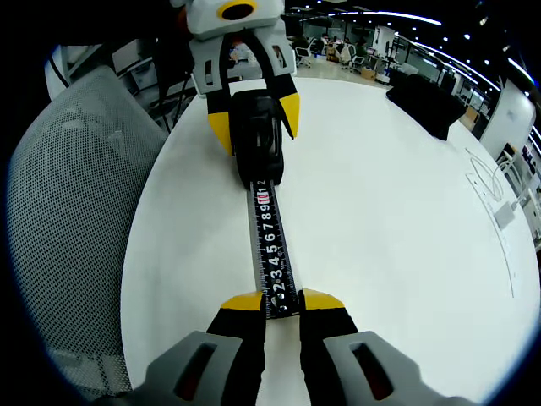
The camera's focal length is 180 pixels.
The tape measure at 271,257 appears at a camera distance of thirteen centimetres.
